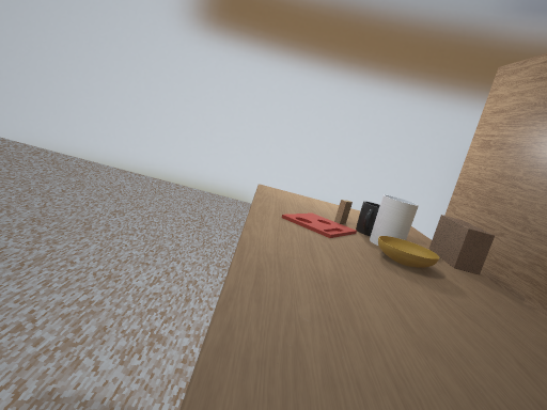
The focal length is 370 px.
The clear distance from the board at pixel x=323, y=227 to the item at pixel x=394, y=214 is 4 centimeters.
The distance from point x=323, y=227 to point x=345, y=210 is 17 centimeters.
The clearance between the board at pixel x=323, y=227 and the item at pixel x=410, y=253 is 9 centimeters.
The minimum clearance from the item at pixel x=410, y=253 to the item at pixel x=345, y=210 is 18 centimeters.
